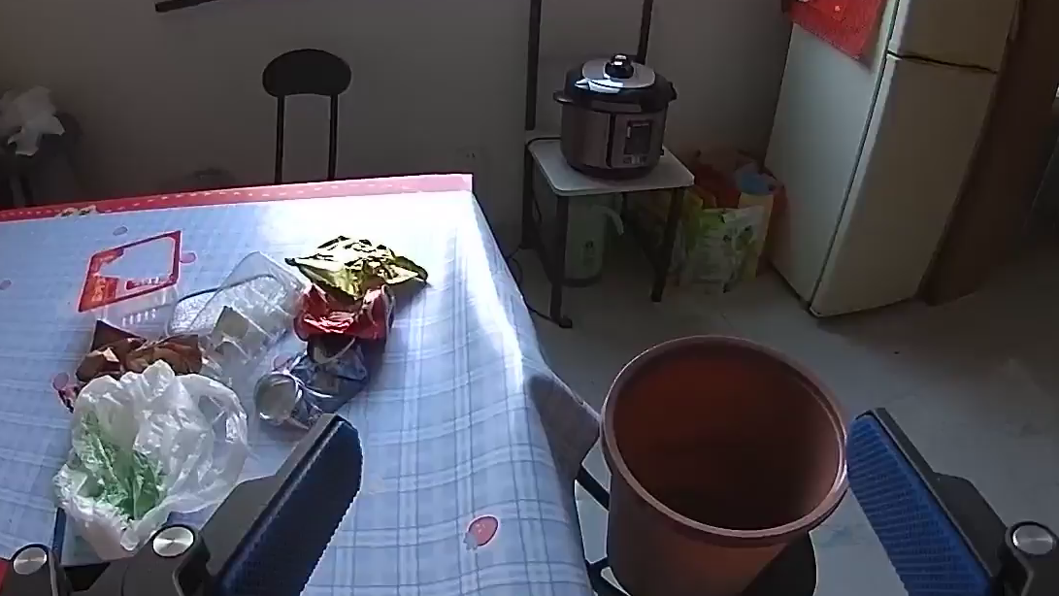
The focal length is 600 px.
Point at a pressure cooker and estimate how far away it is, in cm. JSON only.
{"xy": [614, 104], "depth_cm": 142.3}
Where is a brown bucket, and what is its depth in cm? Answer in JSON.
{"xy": [723, 441], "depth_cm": 70.5}
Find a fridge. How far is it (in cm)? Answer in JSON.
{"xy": [874, 139], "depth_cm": 145.9}
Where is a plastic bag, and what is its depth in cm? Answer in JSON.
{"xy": [162, 446], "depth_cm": 34.3}
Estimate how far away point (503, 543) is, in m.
0.382
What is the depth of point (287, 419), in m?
0.472
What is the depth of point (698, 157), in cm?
206.8
